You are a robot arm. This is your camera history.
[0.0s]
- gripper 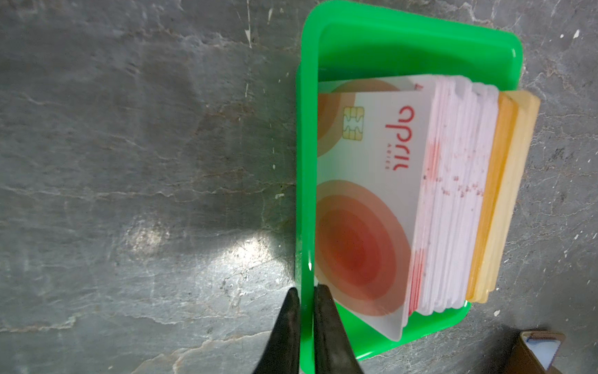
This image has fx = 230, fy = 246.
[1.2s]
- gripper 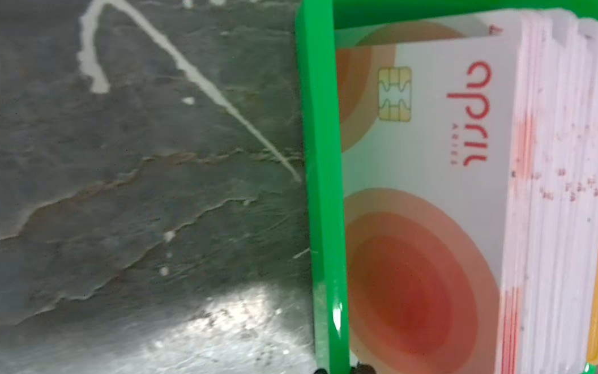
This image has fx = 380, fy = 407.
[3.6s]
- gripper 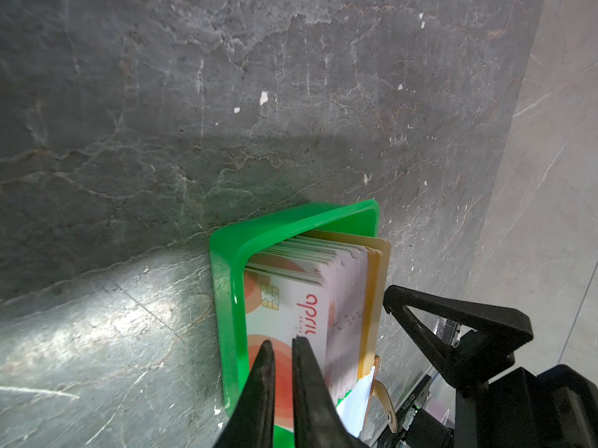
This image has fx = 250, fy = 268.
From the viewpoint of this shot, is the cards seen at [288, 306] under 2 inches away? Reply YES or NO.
NO

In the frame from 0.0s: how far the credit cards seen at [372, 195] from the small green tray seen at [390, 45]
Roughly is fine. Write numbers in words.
Two inches

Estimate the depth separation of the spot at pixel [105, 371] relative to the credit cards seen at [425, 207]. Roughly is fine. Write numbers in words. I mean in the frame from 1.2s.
One inch

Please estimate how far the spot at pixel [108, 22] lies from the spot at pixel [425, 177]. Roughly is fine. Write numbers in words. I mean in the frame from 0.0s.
Five inches

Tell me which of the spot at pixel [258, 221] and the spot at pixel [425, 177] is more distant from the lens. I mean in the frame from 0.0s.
The spot at pixel [258, 221]

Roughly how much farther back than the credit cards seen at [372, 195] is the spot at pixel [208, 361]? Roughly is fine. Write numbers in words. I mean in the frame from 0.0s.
Two inches

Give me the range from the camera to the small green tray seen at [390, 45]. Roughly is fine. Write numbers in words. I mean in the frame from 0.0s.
Three inches

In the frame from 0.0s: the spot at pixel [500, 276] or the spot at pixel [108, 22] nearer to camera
The spot at pixel [108, 22]

